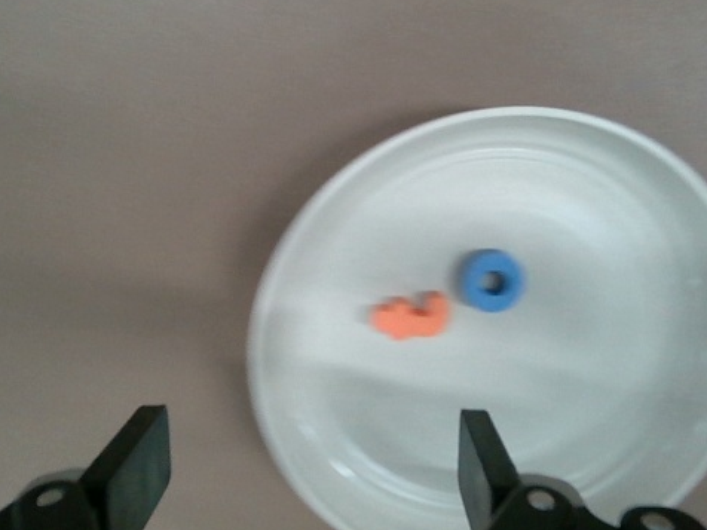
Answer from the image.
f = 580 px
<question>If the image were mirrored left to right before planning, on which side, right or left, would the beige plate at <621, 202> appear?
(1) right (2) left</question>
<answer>(2)</answer>
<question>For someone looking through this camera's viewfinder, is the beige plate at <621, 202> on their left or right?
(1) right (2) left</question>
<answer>(1)</answer>
